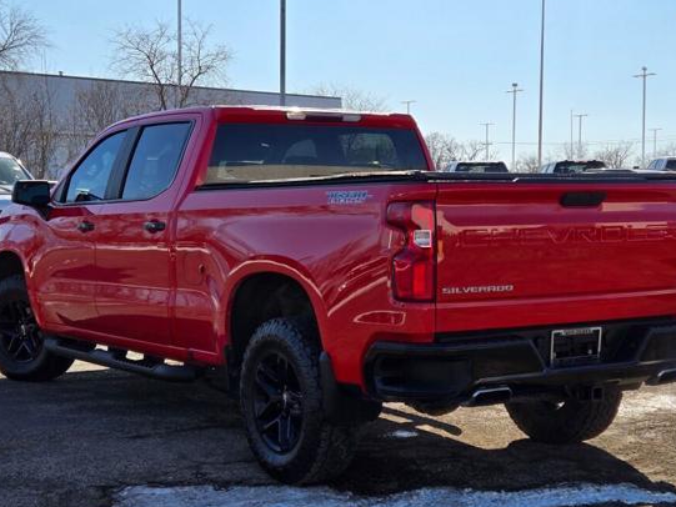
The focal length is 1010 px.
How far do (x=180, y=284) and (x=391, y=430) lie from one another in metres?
1.62

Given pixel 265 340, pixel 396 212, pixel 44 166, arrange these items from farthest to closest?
1. pixel 44 166
2. pixel 265 340
3. pixel 396 212

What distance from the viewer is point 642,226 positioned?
4.96 meters

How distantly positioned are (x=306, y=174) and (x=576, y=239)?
2212 millimetres

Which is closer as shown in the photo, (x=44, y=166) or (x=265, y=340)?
(x=265, y=340)

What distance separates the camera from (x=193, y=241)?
570 cm

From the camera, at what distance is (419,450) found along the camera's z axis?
19.1 feet

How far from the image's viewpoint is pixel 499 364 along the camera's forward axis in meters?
4.52

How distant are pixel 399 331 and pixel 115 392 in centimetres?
379

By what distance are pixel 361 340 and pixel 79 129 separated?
3608 centimetres

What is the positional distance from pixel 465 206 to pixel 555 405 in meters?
2.00

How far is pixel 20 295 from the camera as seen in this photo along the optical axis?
7.88 metres

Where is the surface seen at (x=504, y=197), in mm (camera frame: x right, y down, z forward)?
(741, -248, 4514)

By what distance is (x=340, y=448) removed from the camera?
16.2 feet

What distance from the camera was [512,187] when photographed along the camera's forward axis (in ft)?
14.9

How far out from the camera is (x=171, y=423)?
6.50 metres

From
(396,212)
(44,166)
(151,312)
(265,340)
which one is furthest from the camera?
(44,166)

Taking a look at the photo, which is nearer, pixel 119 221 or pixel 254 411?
pixel 254 411

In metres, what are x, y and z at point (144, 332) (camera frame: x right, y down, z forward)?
(-1.20, 0.49, 6.28)

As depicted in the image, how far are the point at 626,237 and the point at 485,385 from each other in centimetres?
107

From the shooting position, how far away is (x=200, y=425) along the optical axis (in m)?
6.47

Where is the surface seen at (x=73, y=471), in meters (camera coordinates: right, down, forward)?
(-1.39, 1.15, 5.33)
